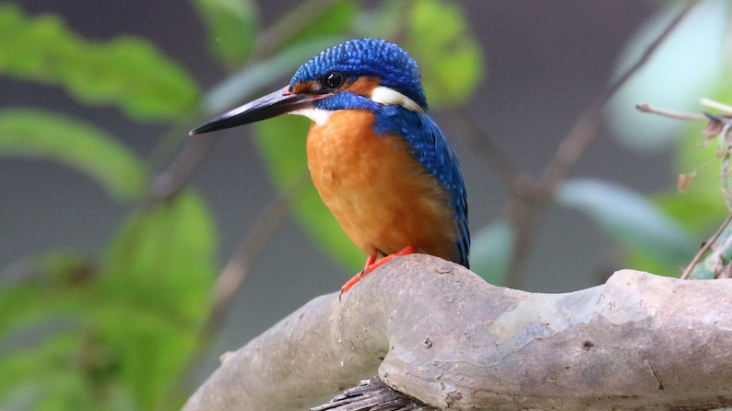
[INFO] the common kingfisher grasp width (mm): 40
[INFO] the common kingfisher camera depth (mm): 493
